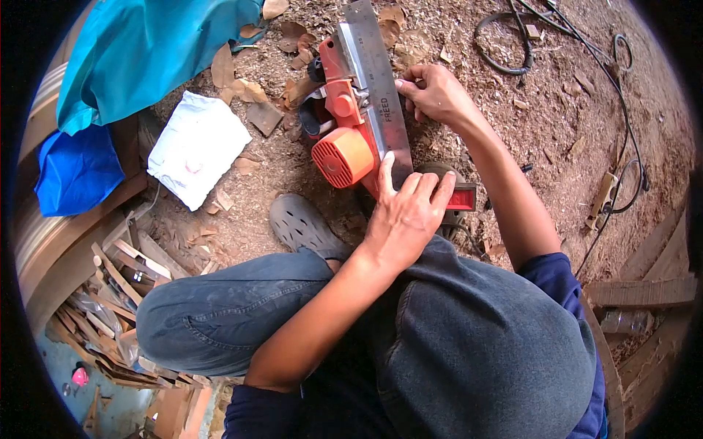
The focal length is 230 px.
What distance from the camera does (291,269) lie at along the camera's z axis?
15.27 inches

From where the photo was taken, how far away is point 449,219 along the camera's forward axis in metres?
0.398

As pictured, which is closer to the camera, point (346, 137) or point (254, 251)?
point (346, 137)

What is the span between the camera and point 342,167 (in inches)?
10.86

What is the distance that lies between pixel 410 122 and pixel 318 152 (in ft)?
0.551

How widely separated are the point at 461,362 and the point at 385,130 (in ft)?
0.885

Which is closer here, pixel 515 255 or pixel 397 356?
pixel 397 356

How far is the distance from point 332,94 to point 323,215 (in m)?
0.282

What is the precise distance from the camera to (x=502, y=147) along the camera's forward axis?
0.236 meters

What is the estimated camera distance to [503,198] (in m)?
0.257

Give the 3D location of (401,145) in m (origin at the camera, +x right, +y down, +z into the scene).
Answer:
(0.055, -0.099, 0.286)

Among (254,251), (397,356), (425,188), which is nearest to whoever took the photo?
(397,356)

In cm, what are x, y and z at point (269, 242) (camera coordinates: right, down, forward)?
(-24.0, 6.1, 56.6)

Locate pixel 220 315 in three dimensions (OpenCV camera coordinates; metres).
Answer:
(-0.195, 0.134, 0.252)

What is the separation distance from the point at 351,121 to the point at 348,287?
204 millimetres

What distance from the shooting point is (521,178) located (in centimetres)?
23.6

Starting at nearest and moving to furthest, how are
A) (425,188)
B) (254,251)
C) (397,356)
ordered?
(397,356) < (425,188) < (254,251)

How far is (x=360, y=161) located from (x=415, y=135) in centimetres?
13.8

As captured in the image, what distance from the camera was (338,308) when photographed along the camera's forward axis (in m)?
0.248

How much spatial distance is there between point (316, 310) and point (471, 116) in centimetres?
30.6

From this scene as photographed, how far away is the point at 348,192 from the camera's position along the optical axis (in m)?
0.446

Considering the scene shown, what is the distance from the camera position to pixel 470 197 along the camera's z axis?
286mm

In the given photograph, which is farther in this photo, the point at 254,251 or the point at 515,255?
the point at 254,251
